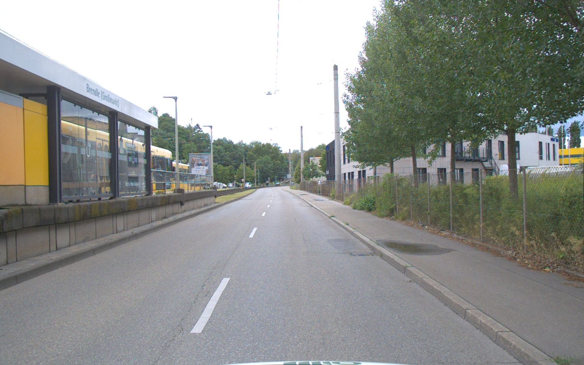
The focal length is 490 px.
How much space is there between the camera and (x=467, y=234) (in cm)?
1219

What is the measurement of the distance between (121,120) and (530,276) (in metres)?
11.4

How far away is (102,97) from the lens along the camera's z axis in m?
12.4

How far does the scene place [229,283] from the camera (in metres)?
7.46

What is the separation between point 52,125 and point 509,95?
29.1ft

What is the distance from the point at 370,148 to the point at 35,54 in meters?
16.7

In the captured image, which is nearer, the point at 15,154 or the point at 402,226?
the point at 15,154

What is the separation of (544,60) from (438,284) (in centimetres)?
396

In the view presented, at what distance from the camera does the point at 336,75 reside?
4691 centimetres

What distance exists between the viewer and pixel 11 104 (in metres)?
8.63

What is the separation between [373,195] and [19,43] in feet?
58.4

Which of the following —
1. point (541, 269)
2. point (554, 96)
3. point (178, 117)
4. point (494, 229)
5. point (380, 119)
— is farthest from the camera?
point (178, 117)

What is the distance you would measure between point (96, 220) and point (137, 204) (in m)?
2.89

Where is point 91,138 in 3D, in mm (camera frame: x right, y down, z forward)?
(-7634, -1466, 18230)

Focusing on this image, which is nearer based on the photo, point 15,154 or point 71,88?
point 15,154

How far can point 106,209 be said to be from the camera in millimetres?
12255

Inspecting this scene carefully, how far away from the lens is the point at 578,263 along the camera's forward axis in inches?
304

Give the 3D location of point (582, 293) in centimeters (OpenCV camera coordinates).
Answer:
(358, 136, 615)

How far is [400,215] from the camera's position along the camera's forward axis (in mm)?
18294

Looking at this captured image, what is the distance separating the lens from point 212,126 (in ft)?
110

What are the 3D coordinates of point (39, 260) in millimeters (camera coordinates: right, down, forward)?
(-4489, 1339, 8557)

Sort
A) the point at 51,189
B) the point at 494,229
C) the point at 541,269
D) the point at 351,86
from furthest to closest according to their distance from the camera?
the point at 351,86
the point at 494,229
the point at 51,189
the point at 541,269

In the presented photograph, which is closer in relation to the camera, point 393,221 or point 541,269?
point 541,269
